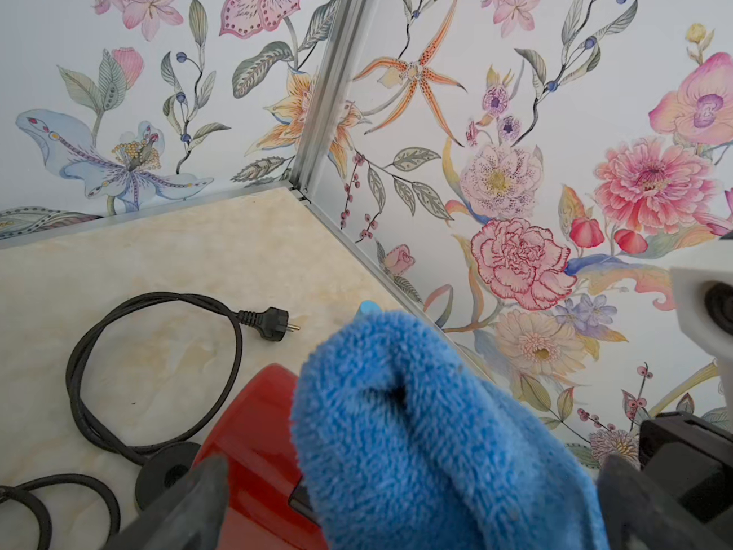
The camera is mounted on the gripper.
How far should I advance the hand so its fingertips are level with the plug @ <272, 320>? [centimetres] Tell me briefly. Close to 31.2 centimetres.
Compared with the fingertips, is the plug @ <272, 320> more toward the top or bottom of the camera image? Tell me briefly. The plug @ <272, 320> is closer to the top edge than the fingertips.
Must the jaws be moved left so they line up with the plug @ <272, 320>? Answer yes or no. yes
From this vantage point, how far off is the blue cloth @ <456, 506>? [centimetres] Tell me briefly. About 8.4 centimetres.
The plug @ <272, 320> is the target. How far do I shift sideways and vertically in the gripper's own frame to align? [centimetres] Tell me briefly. Go 17.0 centimetres left and 17.2 centimetres down.
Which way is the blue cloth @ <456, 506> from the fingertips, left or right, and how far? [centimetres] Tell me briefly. 0.9 centimetres right or so.
